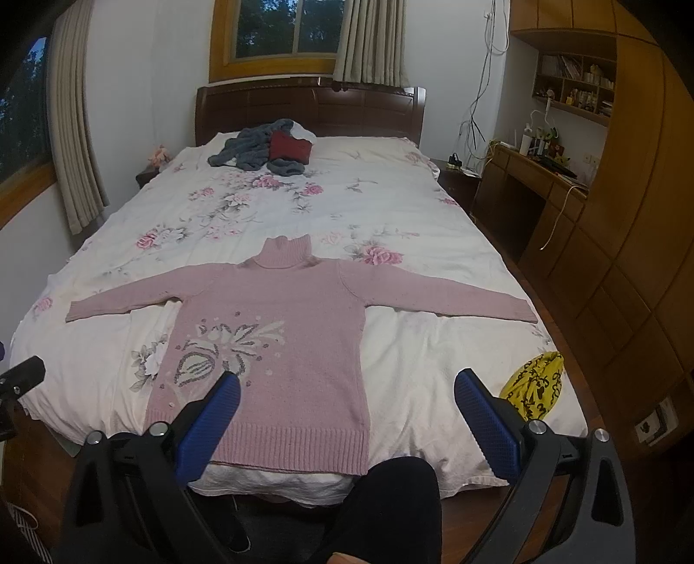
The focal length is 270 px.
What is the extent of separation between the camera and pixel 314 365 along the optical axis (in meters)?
0.487

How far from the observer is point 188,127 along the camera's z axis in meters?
1.626

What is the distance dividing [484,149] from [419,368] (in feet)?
7.644

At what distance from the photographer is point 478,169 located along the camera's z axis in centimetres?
205.8

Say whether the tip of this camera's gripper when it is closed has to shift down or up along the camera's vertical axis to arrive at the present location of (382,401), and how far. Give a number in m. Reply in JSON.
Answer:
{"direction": "down", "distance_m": 0.151}

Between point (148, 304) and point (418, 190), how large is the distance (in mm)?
1212

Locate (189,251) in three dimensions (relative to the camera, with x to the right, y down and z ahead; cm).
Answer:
(-51.6, -14.2, 75.2)

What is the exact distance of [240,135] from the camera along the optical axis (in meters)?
1.375

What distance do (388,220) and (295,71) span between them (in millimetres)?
1632

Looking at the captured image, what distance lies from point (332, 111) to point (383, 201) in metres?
1.190

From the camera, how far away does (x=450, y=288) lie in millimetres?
669

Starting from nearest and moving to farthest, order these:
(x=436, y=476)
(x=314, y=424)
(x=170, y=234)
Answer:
(x=436, y=476) < (x=314, y=424) < (x=170, y=234)

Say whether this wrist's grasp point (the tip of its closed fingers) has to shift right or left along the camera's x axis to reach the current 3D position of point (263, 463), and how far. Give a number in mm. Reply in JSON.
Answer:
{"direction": "left", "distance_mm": 141}

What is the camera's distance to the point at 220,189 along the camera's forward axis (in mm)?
1100

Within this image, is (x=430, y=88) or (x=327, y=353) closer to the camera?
(x=327, y=353)

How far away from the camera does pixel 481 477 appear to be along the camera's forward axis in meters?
0.368

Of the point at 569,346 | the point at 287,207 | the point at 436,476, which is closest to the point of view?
the point at 436,476

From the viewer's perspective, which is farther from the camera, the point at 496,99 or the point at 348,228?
the point at 496,99

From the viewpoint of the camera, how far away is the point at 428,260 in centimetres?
75.4

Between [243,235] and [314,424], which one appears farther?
[243,235]

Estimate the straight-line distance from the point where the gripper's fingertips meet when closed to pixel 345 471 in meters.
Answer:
0.340

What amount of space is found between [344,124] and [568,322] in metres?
2.088

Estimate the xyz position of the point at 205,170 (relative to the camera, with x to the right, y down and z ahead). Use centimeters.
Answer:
(-83.3, -73.0, 127.5)

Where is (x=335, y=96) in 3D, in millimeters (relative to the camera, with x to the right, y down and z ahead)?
(-88, -1488, 1598)

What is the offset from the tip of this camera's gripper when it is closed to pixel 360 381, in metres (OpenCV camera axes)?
(0.022, 0.119, 0.334)

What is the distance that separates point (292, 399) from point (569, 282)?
169.3cm

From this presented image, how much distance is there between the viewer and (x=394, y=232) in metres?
0.869
